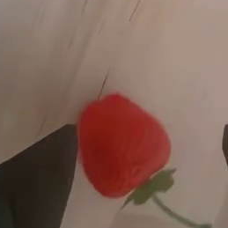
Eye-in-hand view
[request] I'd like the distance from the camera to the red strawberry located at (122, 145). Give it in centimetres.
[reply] roughly 10.8 centimetres
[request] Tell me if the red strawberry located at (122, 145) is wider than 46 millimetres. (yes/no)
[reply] no
